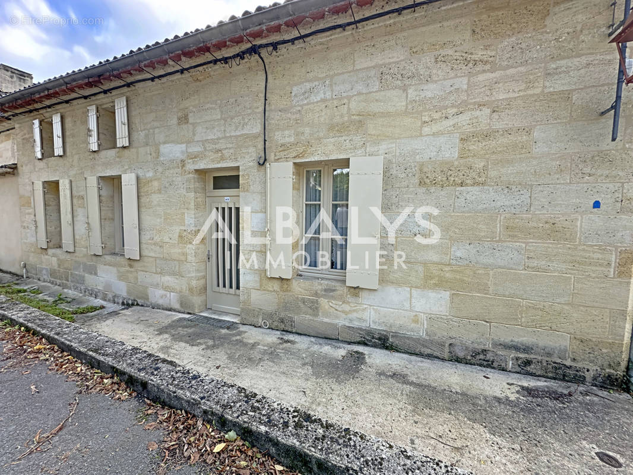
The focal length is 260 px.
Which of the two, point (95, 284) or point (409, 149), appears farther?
point (95, 284)

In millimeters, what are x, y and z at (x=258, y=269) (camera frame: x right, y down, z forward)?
(-864, 478, 3869)

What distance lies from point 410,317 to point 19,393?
3.97 m

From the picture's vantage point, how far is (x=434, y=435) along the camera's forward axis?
1.90 meters

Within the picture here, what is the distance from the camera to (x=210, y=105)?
3986 millimetres

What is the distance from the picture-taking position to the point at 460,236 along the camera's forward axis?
286cm

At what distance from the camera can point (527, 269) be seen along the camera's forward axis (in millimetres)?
2658

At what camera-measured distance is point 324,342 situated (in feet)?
11.1

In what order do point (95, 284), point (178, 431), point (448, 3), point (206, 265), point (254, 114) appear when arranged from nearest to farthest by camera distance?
1. point (178, 431)
2. point (448, 3)
3. point (254, 114)
4. point (206, 265)
5. point (95, 284)

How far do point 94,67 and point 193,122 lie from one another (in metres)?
1.85

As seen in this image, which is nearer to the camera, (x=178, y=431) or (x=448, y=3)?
(x=178, y=431)

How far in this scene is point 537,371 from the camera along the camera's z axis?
2689 mm

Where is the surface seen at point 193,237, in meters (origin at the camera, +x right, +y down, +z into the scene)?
(-2.03, 0.00, 4.32)

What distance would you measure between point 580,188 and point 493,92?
123 centimetres

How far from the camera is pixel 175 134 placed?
430 centimetres

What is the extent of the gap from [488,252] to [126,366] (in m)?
3.75

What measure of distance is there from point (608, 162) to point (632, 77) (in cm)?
68

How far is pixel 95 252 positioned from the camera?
5273 millimetres

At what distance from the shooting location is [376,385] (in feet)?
8.21

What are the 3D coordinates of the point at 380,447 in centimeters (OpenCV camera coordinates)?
(39, 127, 158)

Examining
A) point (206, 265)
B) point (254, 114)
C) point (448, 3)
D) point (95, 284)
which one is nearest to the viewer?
point (448, 3)

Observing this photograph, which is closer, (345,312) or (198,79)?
(345,312)

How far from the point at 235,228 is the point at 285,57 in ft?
8.38
